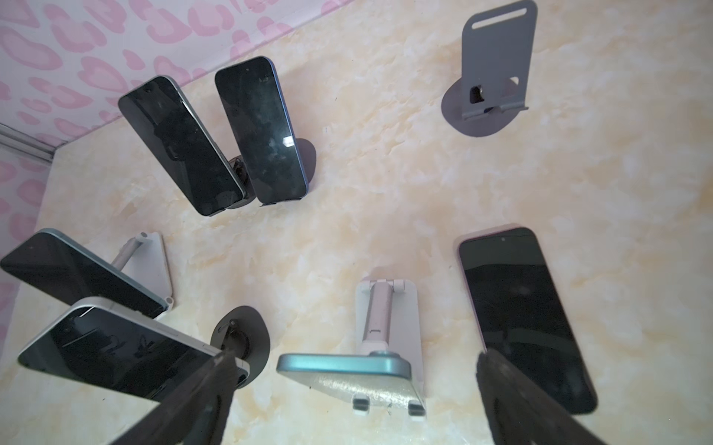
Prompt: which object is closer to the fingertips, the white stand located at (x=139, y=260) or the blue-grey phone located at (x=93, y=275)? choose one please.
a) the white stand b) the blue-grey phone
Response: b)

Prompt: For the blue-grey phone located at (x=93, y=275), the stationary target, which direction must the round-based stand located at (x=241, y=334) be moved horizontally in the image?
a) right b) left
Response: b)

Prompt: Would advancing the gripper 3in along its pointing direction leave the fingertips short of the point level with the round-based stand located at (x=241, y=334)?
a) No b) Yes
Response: b)

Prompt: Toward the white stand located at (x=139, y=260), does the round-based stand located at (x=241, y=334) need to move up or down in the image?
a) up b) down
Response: a)

